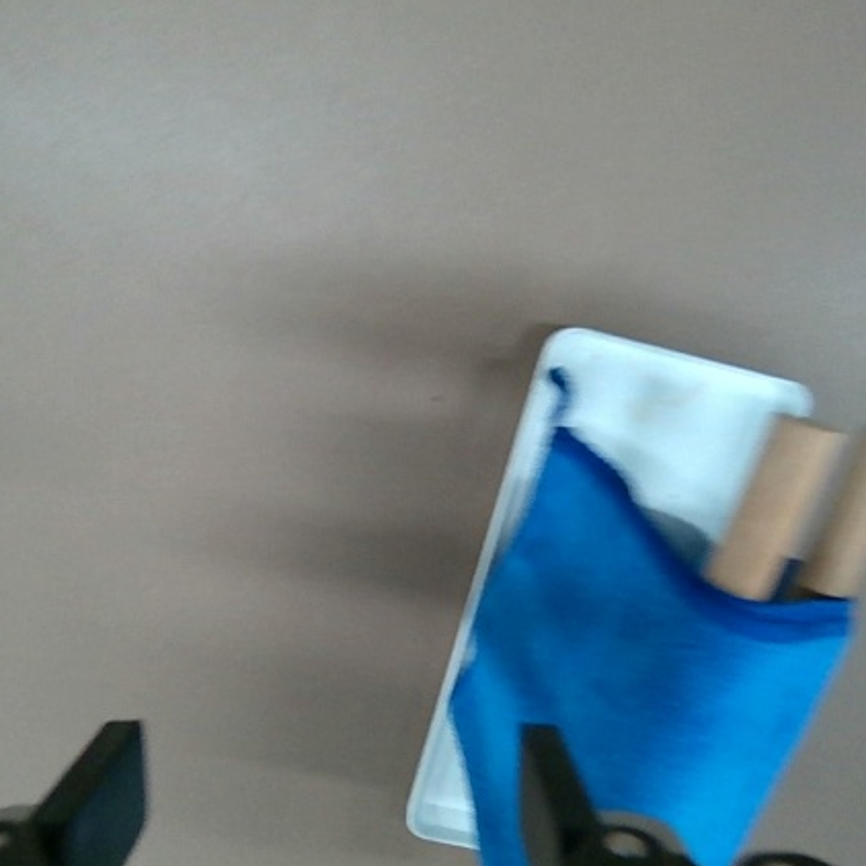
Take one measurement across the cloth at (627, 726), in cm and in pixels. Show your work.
Actual size ≈ 11.0 cm
Endpoints: (470, 650), (766, 794)
Size in pixels = √((766 − 470)² + (794 − 650)²) = 329 px
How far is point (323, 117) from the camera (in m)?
0.294
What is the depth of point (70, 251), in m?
0.307
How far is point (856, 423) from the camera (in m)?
0.324
